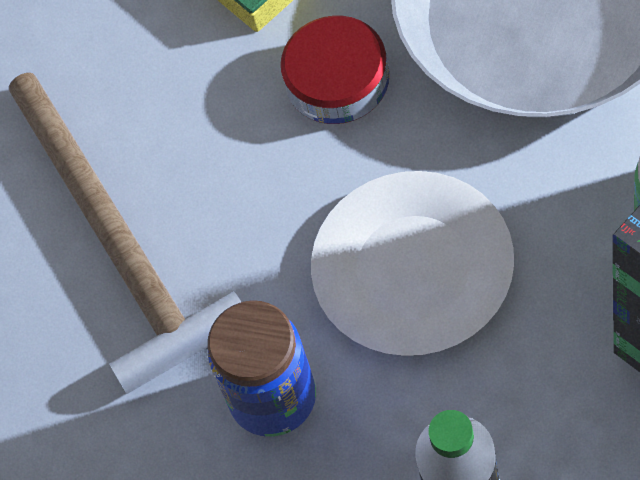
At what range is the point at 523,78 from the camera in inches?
68.07

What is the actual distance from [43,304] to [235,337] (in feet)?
0.73

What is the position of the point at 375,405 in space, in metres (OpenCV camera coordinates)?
(0.042, 0.124, 1.627)

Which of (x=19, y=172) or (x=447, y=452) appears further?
(x=19, y=172)

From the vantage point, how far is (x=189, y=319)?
65.01 inches

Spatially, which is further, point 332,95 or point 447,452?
point 332,95

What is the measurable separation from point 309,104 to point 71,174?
0.646 ft

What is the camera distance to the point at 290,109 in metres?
1.75

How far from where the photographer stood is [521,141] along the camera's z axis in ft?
5.61

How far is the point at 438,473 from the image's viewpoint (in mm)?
1486

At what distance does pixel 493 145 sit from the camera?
5.613 ft

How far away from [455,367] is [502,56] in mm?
270

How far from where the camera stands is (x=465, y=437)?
146.1 cm

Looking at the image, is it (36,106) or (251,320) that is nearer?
(251,320)

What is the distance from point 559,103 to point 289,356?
337mm

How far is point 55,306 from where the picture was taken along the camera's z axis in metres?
1.70

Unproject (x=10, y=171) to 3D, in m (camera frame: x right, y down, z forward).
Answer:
(-0.251, -0.055, 1.756)
